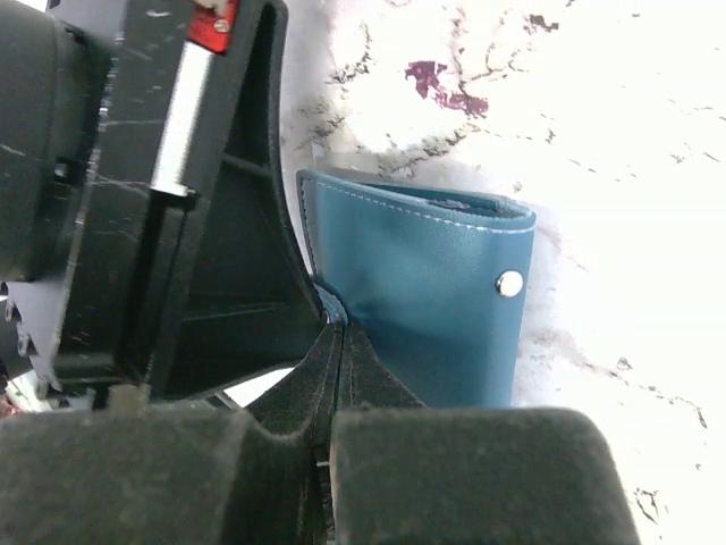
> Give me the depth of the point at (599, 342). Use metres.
0.117 metres
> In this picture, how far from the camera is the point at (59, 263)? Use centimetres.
7.9 centimetres
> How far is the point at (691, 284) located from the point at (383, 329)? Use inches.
3.1 inches
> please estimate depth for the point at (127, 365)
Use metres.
0.089 metres
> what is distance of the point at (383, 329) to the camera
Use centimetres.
13.7 centimetres
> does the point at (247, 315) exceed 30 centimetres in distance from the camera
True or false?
False
